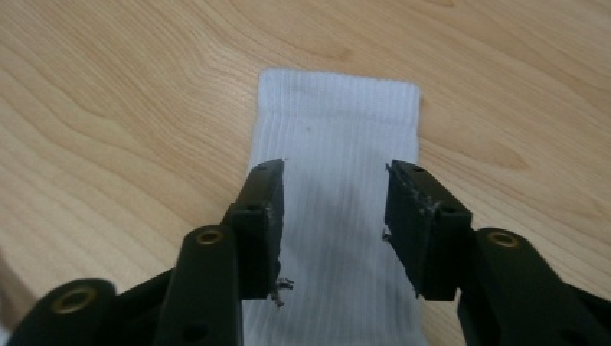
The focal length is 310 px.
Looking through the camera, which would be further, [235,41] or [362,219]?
[235,41]

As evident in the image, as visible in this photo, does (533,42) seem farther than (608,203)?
Yes

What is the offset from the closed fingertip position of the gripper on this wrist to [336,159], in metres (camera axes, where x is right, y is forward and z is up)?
(0.004, 0.019, 0.014)

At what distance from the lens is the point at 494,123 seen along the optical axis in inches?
5.56

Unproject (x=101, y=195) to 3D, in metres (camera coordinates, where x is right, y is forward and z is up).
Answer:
(-0.082, 0.126, -0.009)

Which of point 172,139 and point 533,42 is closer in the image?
point 172,139

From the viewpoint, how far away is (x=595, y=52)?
0.156 meters

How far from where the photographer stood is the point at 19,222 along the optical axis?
0.398 feet

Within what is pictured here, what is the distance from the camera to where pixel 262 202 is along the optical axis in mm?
76

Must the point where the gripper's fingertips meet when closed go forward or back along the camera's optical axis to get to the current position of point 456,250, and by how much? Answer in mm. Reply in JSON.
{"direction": "back", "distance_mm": 40}

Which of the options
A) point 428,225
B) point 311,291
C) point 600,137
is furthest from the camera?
point 600,137

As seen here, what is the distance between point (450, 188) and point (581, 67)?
0.099 metres

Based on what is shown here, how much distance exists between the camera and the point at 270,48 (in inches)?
6.00

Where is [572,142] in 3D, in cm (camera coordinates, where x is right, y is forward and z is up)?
(12.0, 13.9, 1.4)

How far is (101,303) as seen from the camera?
5.4 centimetres

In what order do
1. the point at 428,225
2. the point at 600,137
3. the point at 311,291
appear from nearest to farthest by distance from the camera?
1. the point at 428,225
2. the point at 311,291
3. the point at 600,137

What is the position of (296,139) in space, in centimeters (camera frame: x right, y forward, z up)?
(-0.3, 13.4, 1.5)

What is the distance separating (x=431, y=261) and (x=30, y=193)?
0.150 m

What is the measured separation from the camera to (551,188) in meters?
0.131

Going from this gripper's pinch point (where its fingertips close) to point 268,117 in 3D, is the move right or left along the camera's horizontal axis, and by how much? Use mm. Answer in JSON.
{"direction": "left", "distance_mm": 25}

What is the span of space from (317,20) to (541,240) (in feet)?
0.462

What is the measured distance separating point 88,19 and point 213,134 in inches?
3.71

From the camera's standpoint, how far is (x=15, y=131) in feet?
0.440

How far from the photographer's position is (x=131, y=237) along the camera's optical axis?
121mm

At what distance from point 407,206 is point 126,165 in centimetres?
11.3

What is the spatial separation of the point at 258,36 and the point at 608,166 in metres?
0.169

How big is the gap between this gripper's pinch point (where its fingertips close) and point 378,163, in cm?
3.2
